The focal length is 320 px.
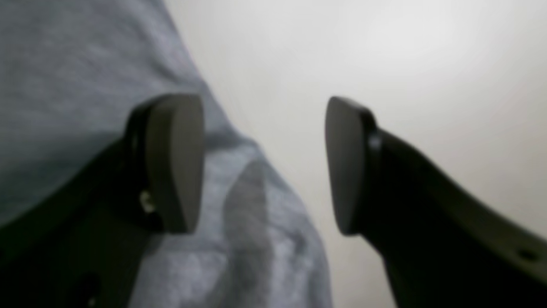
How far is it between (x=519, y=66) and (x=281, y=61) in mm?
163

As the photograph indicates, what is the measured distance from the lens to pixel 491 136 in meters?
0.217

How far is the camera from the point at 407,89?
0.685 feet

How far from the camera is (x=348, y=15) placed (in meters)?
0.201

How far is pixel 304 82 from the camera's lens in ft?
0.651

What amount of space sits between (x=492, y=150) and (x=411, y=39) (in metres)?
0.091

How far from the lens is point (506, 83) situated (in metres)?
0.218

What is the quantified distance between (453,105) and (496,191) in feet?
0.216

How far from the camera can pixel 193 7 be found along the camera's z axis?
18.3 centimetres

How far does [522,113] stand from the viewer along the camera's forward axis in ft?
0.726

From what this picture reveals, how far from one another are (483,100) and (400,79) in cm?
6.0

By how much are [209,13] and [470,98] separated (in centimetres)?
17.6

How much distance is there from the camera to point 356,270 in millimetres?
204

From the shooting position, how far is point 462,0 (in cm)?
21.3

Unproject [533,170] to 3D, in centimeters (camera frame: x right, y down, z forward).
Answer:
(17.8, 1.1, 22.5)

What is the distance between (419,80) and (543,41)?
97mm

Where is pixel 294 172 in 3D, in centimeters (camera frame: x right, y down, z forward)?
(1.3, 1.1, 20.1)

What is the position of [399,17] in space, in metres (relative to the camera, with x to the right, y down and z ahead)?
(0.081, -0.088, 0.207)
